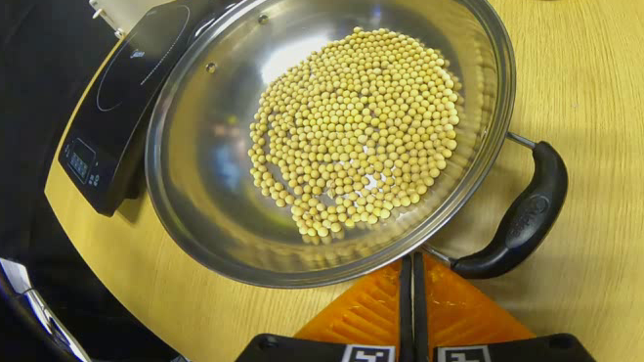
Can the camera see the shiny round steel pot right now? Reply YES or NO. YES
